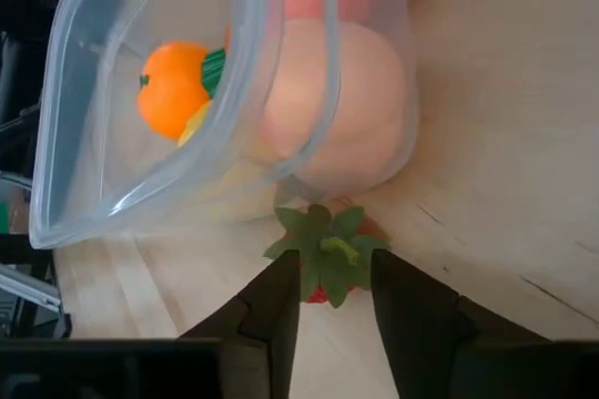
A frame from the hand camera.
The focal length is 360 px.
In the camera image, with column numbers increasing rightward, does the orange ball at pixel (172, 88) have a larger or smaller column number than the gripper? Smaller.
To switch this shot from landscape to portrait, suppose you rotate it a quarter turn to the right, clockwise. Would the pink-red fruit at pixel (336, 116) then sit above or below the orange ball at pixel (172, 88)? Below.
